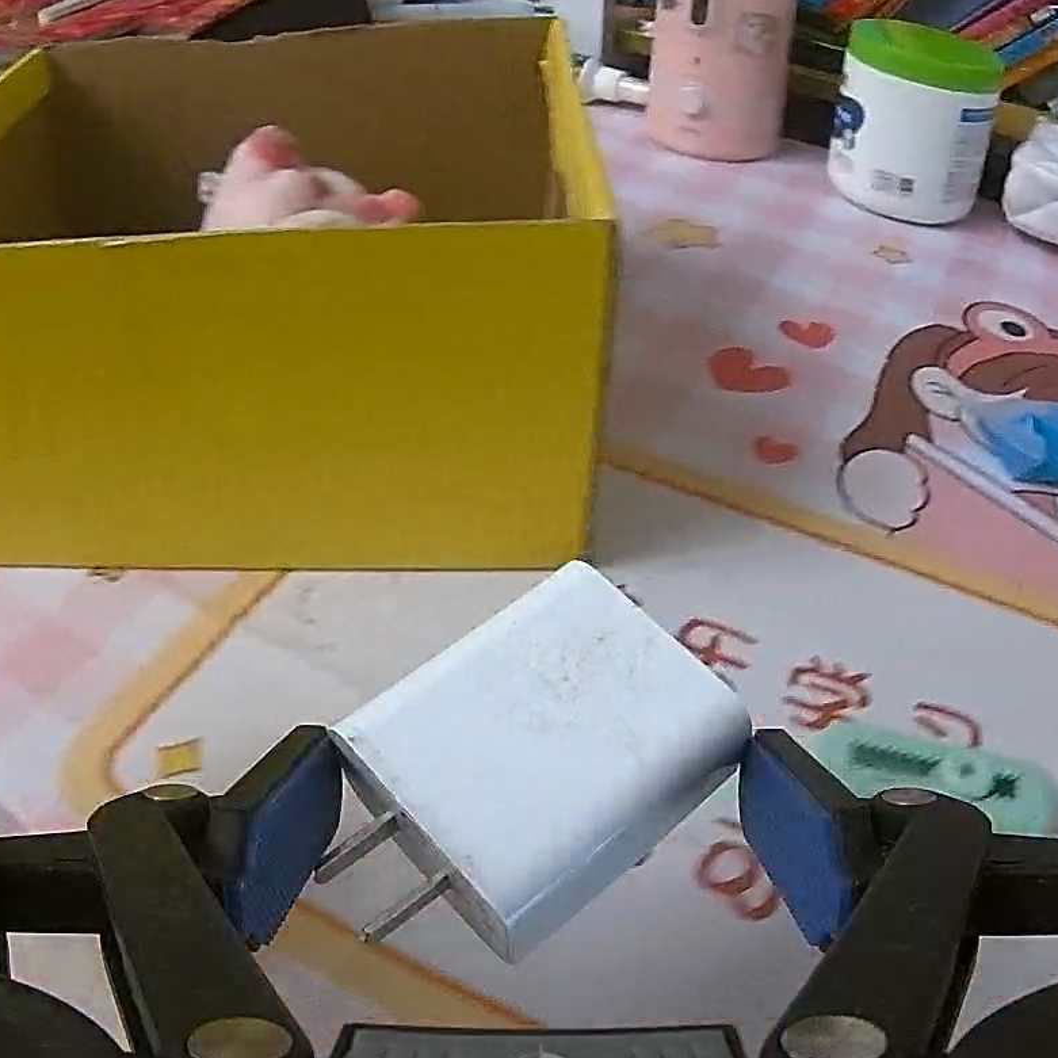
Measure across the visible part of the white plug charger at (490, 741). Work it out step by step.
True span ≈ 3.9 cm
Edges: (426, 664), (609, 885)
Span in the image = sqrt((609 - 426)^2 + (885 - 664)^2) = 287 px
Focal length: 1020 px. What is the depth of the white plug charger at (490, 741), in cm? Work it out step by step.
Distance from the camera = focal length * true span / span in the image = 1020 * 3.9 / 287 = 13.9 cm
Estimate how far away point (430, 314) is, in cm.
24.9
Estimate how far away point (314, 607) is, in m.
0.297
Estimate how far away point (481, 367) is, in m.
0.260
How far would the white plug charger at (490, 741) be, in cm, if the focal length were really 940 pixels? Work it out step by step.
Distance from the camera = focal length * true span / span in the image = 940 * 3.9 / 287 = 12.8 cm
